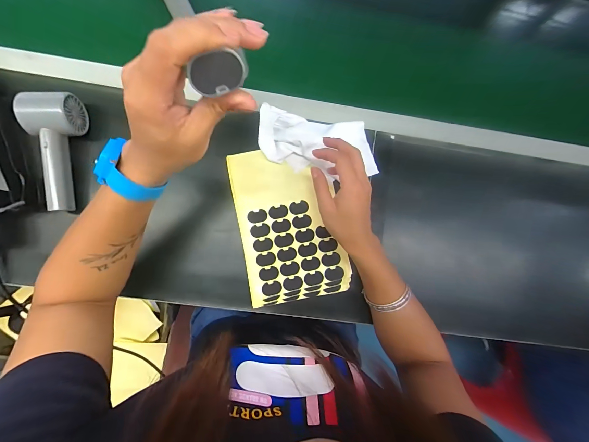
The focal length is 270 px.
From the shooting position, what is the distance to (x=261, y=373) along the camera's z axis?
0.27 metres

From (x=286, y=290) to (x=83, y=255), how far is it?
9.74 inches

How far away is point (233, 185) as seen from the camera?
0.40m

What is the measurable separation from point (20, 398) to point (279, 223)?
0.30m

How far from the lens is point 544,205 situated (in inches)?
22.41

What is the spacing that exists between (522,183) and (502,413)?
0.67 meters

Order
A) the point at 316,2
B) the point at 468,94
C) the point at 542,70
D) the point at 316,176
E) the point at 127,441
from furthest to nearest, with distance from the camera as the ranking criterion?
the point at 468,94, the point at 542,70, the point at 316,2, the point at 316,176, the point at 127,441

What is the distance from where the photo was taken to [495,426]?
71.8 cm

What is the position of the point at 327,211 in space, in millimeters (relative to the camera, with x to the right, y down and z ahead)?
(41, -12, 331)

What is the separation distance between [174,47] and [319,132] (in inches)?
11.15

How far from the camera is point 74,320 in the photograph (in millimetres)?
254

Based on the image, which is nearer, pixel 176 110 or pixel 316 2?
pixel 176 110

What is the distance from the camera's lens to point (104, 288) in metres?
0.28

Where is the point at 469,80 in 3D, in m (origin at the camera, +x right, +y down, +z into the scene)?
(0.649, -0.522, 0.993)

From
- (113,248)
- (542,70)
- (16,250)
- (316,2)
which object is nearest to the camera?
(113,248)

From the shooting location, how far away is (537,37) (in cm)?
81.5

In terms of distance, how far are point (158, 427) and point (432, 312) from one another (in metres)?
0.96

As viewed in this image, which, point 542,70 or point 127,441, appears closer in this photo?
point 127,441

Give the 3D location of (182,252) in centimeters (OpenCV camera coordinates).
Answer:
(-18.2, 5.0, 42.8)

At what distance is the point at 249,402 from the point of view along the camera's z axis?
0.25 meters

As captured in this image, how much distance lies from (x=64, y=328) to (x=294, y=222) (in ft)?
0.93

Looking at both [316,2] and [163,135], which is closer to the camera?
[163,135]

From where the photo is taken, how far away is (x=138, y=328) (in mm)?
684
